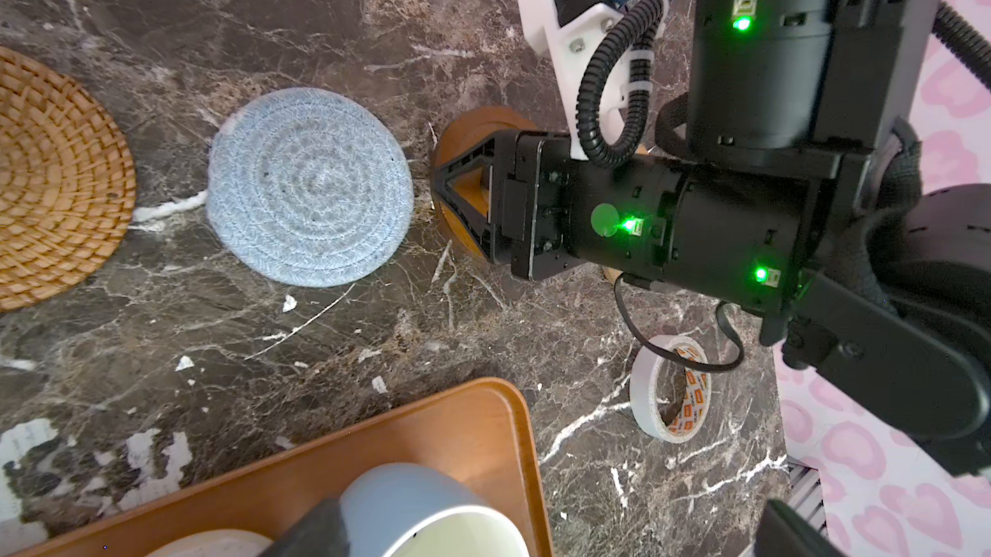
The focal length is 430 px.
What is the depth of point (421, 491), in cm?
20.1
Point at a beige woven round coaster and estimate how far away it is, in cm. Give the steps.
Position in the image: (42, 164)
Opposite edges: (43, 65), (43, 298)
Size in pixels = 298 - 65 = 233 px
Actual size ≈ 9.5 cm
Depth = focal length × actual size / size in pixels = 430 × 9.5 / 233 = 17.5 cm
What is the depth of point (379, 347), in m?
0.268
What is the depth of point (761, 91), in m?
0.140
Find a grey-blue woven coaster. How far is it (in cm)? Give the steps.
Position in the image: (310, 201)
Opposite edges: (305, 285), (315, 89)
Size in pixels = √((315 - 305)² + (285 - 89)²) = 196 px
Actual size ≈ 10.6 cm
Depth = focal length × actual size / size in pixels = 430 × 10.6 / 196 = 23.3 cm
